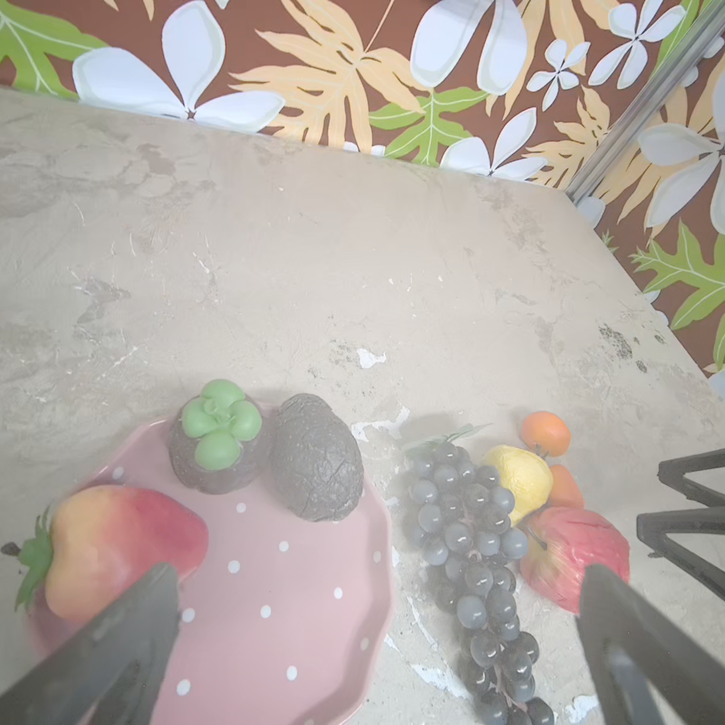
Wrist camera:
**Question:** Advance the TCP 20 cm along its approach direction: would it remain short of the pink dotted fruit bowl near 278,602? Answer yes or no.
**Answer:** No.

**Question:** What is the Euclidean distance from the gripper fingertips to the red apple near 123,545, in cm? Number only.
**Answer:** 15.5

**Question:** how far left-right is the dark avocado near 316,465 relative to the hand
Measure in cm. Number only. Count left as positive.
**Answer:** 3.7

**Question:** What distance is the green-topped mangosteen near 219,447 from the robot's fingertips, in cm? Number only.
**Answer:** 15.5

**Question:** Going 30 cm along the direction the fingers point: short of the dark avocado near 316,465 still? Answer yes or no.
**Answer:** No.

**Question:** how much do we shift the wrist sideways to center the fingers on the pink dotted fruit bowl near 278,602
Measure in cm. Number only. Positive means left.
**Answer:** 6.0

